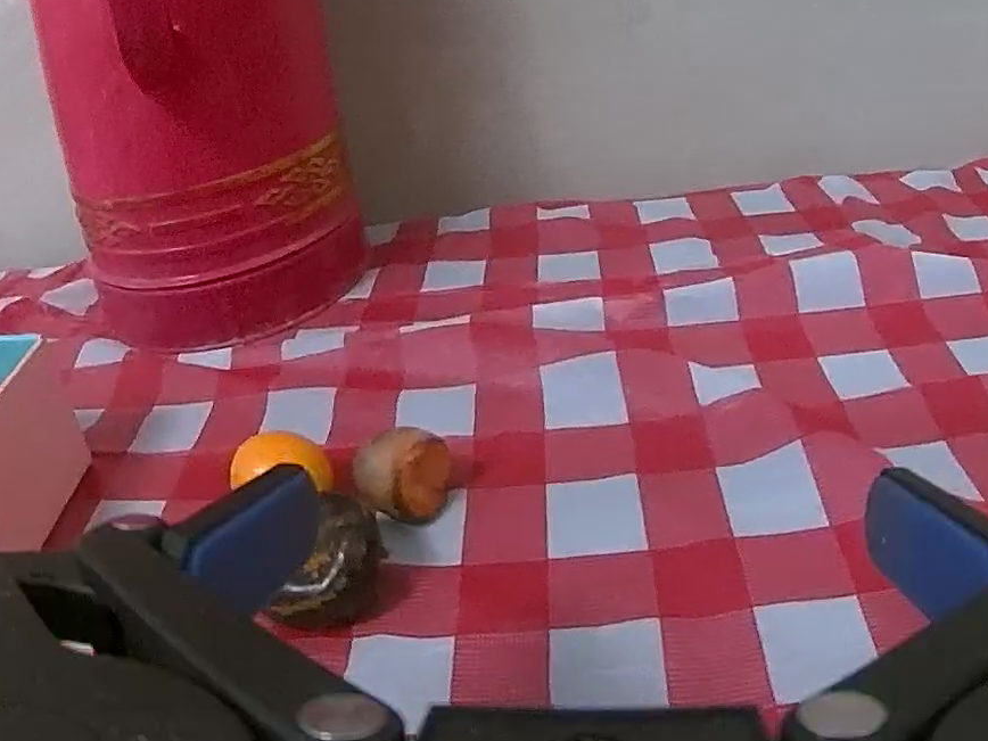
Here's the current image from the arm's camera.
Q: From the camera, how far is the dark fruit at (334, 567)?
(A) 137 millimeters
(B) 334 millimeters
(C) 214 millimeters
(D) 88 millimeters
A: (C)
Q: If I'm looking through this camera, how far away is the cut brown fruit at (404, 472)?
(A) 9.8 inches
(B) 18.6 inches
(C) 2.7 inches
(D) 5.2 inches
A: (A)
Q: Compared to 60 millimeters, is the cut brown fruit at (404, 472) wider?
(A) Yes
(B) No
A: (B)
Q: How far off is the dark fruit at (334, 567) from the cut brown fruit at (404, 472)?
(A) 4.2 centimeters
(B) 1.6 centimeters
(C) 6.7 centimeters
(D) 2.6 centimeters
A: (A)
